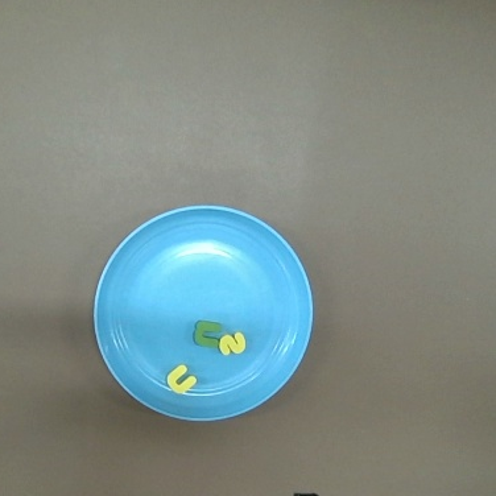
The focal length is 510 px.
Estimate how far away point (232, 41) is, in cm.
44.8
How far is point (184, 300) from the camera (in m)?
0.48
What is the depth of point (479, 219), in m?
0.48
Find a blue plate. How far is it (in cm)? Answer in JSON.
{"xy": [205, 263], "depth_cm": 47.4}
